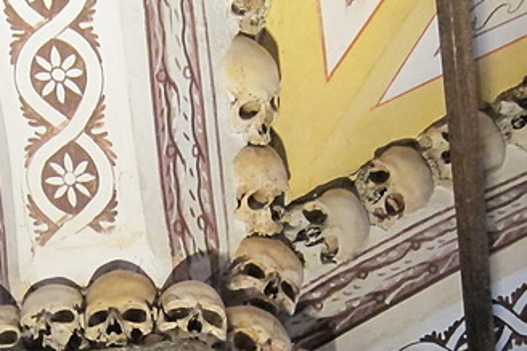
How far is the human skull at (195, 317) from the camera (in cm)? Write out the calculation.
Edges: (155, 314), (226, 314)
Real size ≈ 12.7 cm
Size in the image = 226 − 155 = 71 px
Focal length ≈ 1750 px
Distance from the camera = focal length × real size / size in the image = 1750 × 12.7 / 71 = 313.0 cm
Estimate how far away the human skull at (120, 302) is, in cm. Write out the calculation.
Edges: (120, 266), (120, 346)
Real size ≈ 14.2 cm
Size in the image = 346 − 266 = 80 px
Distance from the camera = focal length × real size / size in the image = 1750 × 14.2 / 80 = 310.6 cm
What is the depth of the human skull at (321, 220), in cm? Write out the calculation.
Edges: (284, 224), (370, 224)
Real size ≈ 17.2 cm
Size in the image = 370 − 284 = 86 px
Distance from the camera = focal length × real size / size in the image = 1750 × 17.2 / 86 = 350.0 cm
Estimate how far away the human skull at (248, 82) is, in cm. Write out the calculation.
Edges: (246, 35), (260, 144)
Real size ≈ 21.0 cm
Size in the image = √((260 − 246)² + (144 − 35)²) = 110 px
Distance from the camera = focal length × real size / size in the image = 1750 × 21.0 / 110 = 334.1 cm
